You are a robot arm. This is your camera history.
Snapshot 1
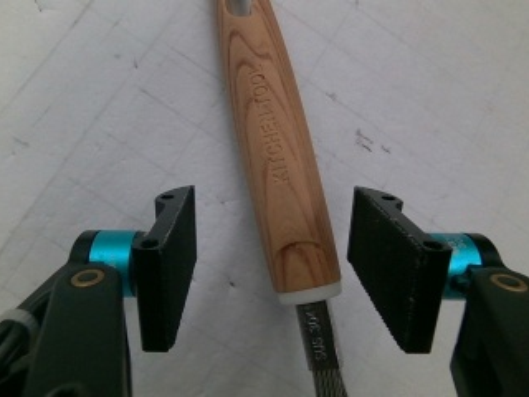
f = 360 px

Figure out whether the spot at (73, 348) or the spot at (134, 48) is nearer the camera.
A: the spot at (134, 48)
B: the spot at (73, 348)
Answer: B
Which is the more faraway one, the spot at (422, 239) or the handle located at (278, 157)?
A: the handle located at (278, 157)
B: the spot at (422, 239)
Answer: A
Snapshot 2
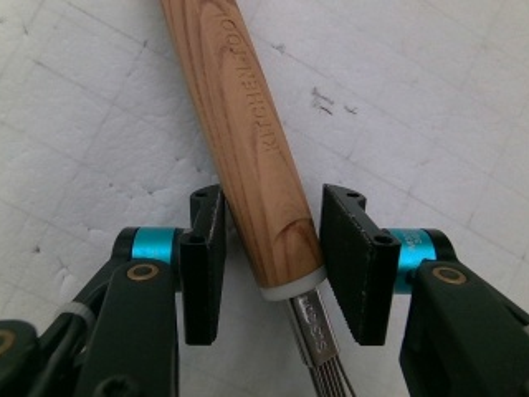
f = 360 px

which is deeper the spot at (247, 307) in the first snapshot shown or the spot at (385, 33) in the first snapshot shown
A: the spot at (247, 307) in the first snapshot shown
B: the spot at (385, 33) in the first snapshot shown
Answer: B
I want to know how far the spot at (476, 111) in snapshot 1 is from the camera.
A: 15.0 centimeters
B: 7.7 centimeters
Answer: A
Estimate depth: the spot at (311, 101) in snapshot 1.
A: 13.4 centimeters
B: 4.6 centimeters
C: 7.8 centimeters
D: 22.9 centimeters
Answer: A
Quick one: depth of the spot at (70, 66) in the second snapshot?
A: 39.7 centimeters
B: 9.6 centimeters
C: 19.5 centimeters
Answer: B
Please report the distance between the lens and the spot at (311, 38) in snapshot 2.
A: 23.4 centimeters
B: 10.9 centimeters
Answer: B
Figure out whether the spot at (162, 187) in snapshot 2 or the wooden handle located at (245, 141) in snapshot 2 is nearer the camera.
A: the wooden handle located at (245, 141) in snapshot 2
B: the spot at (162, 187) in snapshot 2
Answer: A
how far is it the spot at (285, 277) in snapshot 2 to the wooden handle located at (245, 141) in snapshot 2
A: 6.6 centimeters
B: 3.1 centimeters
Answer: B
